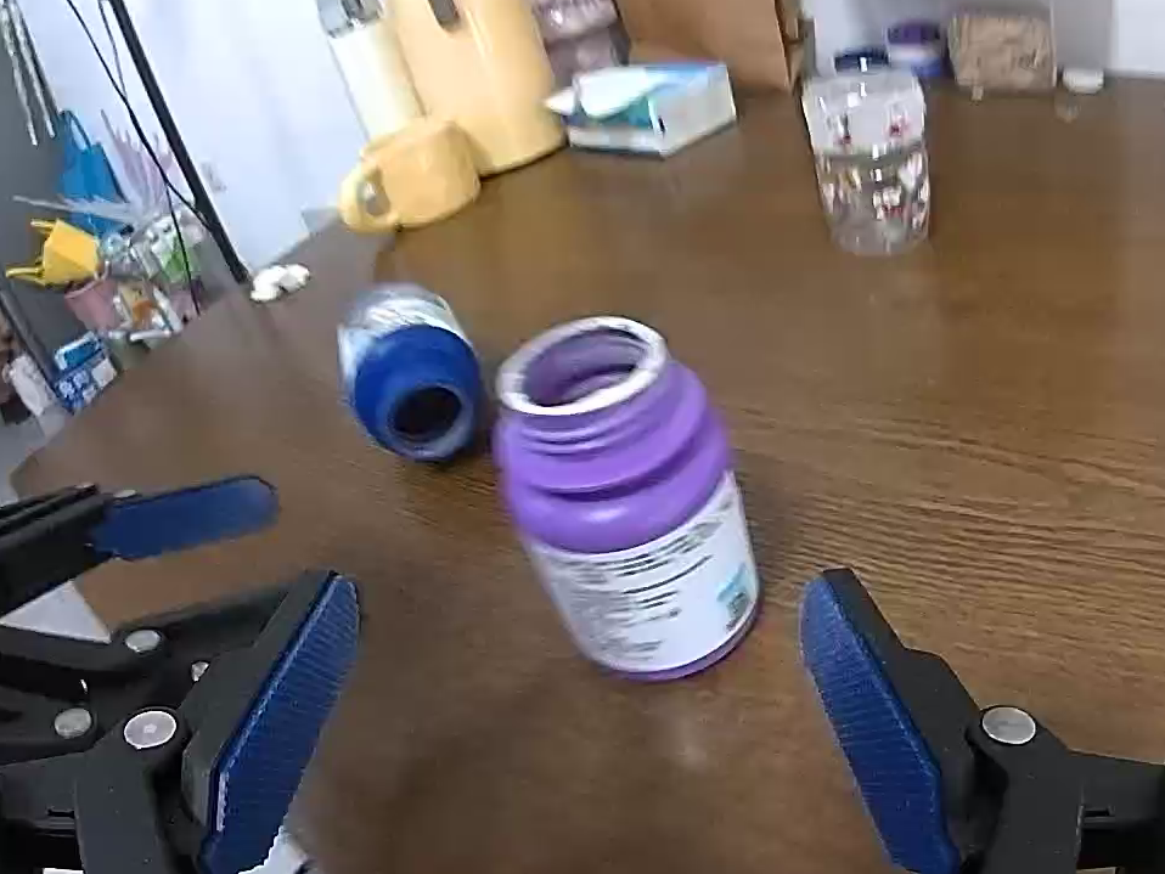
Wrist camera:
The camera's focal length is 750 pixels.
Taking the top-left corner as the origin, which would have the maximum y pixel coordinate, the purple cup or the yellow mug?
The purple cup.
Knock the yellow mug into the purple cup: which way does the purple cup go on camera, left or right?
Right.
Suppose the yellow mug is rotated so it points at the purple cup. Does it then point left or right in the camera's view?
Right.
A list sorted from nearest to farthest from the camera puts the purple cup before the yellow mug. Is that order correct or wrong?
Correct.
